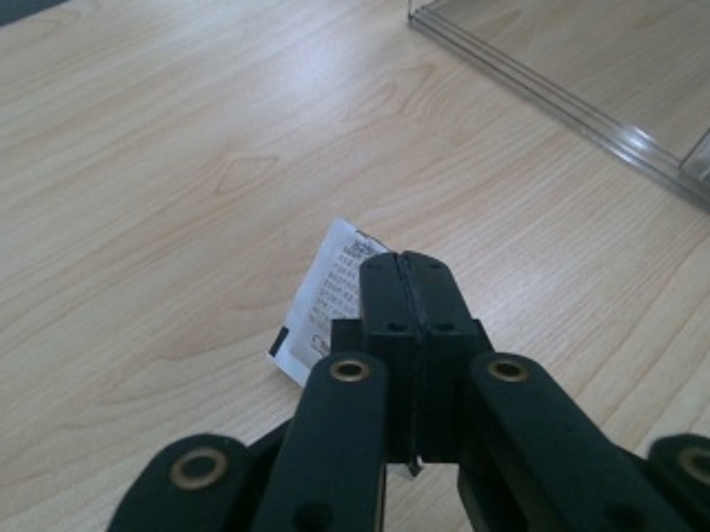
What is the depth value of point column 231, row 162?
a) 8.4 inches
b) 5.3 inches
a)
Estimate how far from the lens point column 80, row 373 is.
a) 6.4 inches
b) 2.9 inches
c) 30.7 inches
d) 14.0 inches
a)
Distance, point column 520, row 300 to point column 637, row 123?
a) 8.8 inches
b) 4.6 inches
b)
